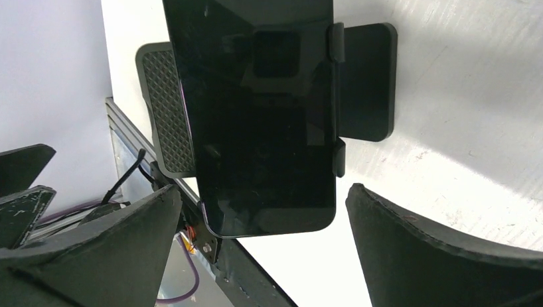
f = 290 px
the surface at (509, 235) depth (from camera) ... 157 millimetres
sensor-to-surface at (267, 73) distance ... 133 millimetres
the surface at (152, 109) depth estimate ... 146 millimetres
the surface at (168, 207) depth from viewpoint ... 123 millimetres
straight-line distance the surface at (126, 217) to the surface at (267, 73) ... 84 millimetres
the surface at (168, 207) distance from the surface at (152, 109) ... 54 millimetres
